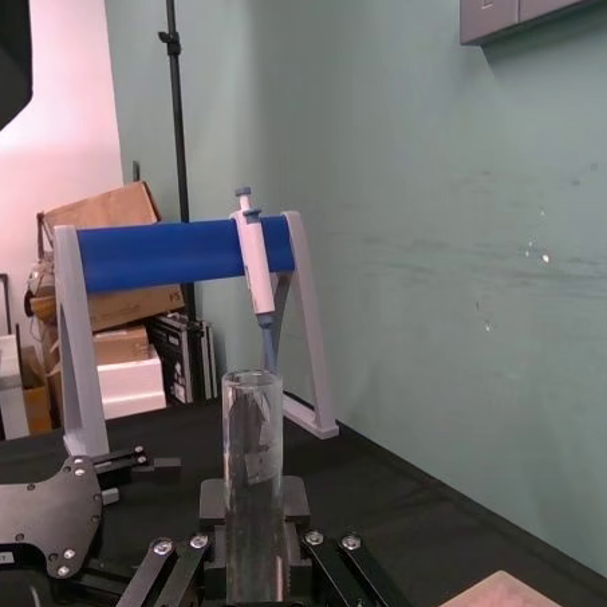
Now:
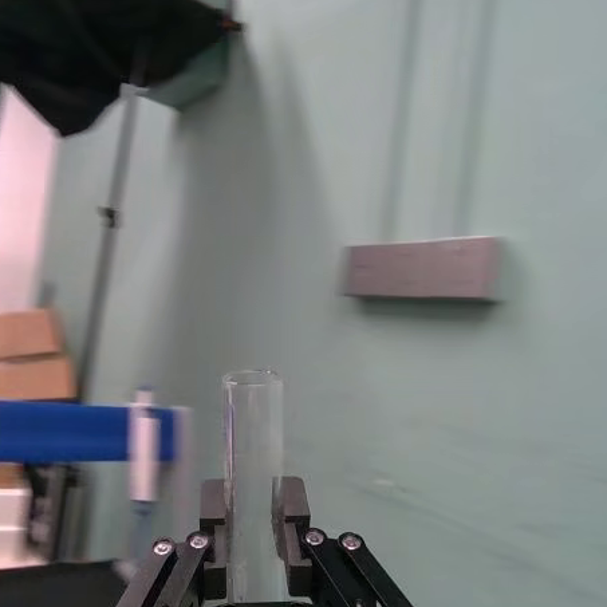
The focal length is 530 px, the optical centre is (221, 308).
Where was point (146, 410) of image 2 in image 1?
[251, 215]
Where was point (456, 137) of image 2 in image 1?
out of view
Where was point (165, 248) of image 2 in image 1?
[241, 77]
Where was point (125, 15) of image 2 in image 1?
out of view
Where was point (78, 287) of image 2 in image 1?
[163, 155]
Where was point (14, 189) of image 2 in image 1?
[77, 72]
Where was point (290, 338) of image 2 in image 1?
[402, 127]
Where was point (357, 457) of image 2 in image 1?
[505, 240]
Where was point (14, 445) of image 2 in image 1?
[114, 274]
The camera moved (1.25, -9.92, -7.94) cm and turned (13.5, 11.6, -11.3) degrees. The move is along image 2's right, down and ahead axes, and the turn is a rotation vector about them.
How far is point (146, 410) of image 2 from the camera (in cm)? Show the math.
In image 1: (251, 215)
Lens distortion: small
Corrected for the turn = (251, 215) rotated by (-13.5, -11.6, 11.3) degrees = (149, 337)
Shift in y = 337 - 410 = -73 px
Pixels from centre = 337 - 308 = 29 px
Depth = (focal length * move down - pixels from centre * move ahead) / shift = (530 * (-9.92) - 29 * (-7.94)) / (-73) = (-5257.6 - (-230.26)) / (-73) = -5027.34 / (-73) = 68.9 cm
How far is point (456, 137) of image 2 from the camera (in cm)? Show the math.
In image 1: out of view, so can't triangulate
Depth by eye ~ 81.5 cm
